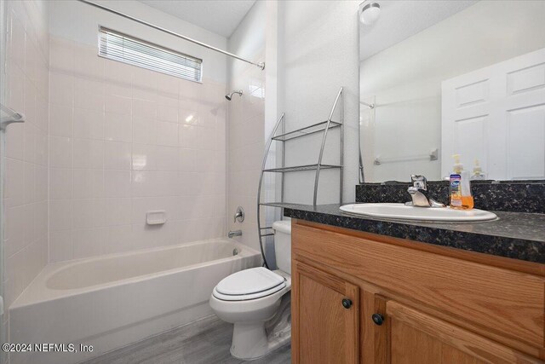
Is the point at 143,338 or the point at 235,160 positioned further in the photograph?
the point at 235,160

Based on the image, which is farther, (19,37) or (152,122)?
(152,122)

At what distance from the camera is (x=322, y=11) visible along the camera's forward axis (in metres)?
1.56

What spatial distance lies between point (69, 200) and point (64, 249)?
37cm

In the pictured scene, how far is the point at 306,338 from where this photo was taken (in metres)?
0.88

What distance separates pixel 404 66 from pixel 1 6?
1856 millimetres

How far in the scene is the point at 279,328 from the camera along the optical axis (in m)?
1.50

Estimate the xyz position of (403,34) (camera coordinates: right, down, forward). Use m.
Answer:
(0.67, -0.76, 1.16)

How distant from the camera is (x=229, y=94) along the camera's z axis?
2.50m

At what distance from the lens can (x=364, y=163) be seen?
128cm

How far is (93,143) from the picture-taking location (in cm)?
184

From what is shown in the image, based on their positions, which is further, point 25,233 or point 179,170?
point 179,170

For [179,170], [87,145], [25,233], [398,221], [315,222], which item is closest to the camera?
[398,221]

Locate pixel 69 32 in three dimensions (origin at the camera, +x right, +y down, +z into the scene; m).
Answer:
(-1.60, -1.17, 1.78)

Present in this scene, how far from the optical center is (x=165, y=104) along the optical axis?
2.17m

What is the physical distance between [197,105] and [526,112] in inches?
92.5

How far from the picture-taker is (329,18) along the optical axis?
151cm

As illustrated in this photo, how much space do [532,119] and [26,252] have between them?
96.1 inches

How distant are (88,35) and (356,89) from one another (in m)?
2.17

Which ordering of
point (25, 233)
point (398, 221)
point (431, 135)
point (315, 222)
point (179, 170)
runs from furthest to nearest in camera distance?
1. point (179, 170)
2. point (25, 233)
3. point (431, 135)
4. point (315, 222)
5. point (398, 221)

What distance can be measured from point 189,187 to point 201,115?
0.77 metres

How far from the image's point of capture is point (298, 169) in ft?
5.61

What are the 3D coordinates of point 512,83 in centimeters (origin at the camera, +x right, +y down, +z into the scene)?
(87, -35, 81)
